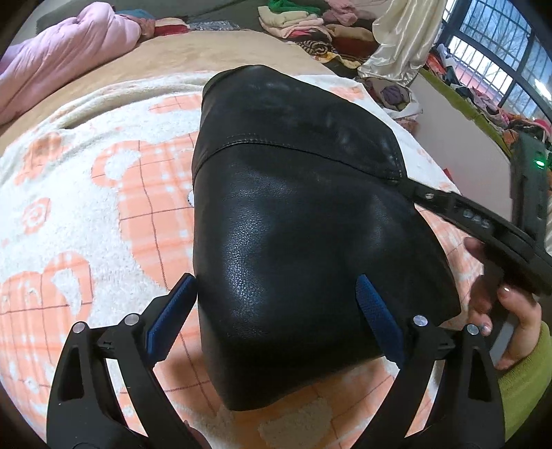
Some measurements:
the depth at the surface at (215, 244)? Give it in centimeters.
Somewhere near 10.4 cm.
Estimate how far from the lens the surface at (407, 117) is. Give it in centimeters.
Roughly 110.4 cm from the viewpoint.
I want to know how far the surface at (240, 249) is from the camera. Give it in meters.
The camera is 0.100 m from the surface at (240, 249).
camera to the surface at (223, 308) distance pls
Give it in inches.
I'd estimate 3.5 in.
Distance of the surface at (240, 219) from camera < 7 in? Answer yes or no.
Yes.
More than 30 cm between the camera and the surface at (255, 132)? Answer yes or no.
No.
